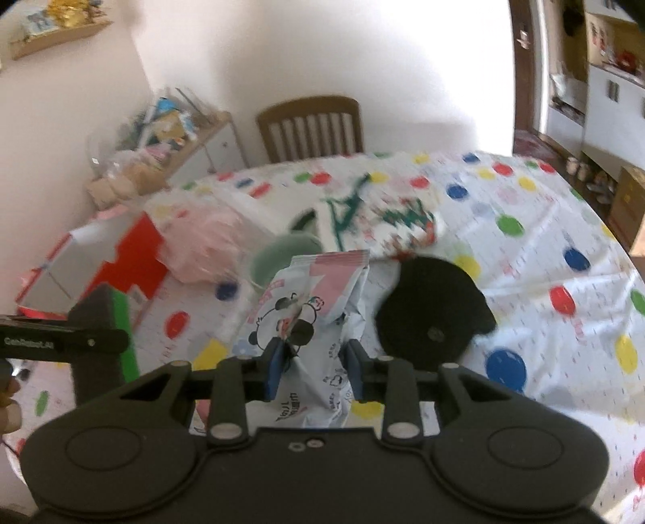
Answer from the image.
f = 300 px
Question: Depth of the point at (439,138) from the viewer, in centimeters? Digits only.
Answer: 114.3

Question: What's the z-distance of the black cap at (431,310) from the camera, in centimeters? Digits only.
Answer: 27.3

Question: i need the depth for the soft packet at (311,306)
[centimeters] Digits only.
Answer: 15.7

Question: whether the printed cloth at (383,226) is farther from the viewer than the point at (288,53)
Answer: no

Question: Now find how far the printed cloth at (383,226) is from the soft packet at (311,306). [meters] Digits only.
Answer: 0.231

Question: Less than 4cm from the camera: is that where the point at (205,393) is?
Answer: no

